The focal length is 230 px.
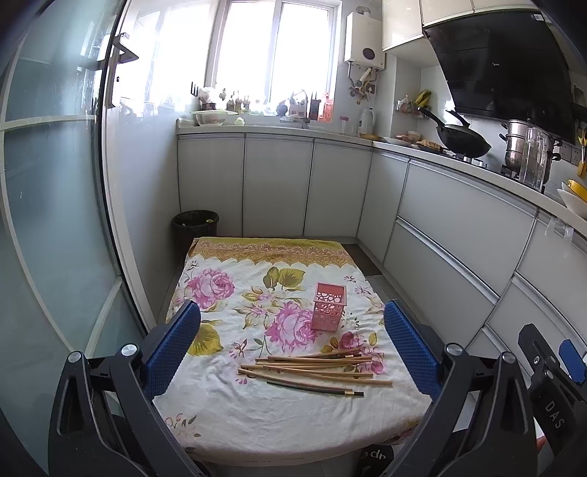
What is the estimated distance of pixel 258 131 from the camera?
116.4cm

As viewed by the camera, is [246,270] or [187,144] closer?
[246,270]

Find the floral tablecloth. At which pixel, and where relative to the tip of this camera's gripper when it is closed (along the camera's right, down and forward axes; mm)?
(234, 411), offset (-109, 281, 189)

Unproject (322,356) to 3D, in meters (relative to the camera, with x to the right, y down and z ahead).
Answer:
(0.066, 0.266, 0.464)

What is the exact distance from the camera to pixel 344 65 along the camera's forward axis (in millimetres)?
1474

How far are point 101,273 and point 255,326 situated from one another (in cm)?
38.8

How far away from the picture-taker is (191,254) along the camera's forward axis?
0.802 m

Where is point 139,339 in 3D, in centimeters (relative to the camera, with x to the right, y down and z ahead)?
(-42.7, 27.6, 47.4)

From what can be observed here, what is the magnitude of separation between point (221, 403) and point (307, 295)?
15.96 inches

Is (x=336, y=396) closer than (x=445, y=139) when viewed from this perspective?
Yes

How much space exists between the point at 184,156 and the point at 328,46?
162.3 centimetres

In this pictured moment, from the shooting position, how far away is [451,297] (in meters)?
0.746

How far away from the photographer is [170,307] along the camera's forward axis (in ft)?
1.810

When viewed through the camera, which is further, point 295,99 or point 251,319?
point 295,99

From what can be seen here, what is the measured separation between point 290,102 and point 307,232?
3.576 ft

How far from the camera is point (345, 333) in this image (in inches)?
21.01

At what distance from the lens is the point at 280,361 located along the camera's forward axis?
44.7 centimetres

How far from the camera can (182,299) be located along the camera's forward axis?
571 mm

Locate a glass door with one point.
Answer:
[48, 227]
